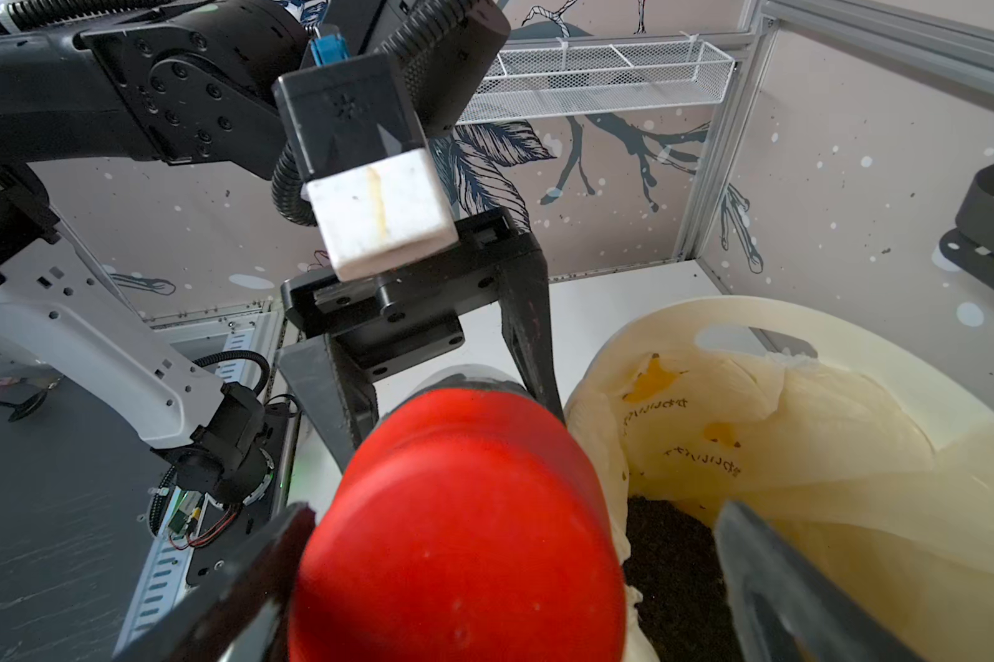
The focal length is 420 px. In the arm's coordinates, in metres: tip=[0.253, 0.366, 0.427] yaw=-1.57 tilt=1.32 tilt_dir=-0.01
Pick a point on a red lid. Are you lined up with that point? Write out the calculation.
Red lid: pixel (461, 561)
Where the gripper would land if lowered vertically: (514, 523)
Offset right in the image ≈ -0.009 m
Offset up in the image ≈ -0.013 m
Image right, in the arm's axes = (cos(yaw), sin(yaw)) = (cos(-1.57), sin(-1.57)) = (0.001, -1.000)
Image up, in the arm's axes = (-sin(yaw), cos(yaw)) = (1.000, 0.001)
Move = offset right * image right + offset up * image up = -0.009 * (0.001, -1.000) + (-0.013) * (1.000, 0.001) = (-0.013, 0.009) m
Goal = tip + move = (0.253, 0.366) + (-0.013, 0.009) = (0.240, 0.375) m
Length of the move = sqrt((-0.013)^2 + 0.009^2) = 0.016 m
Lined up (within 0.02 m)? 0.016 < 0.02, so yes
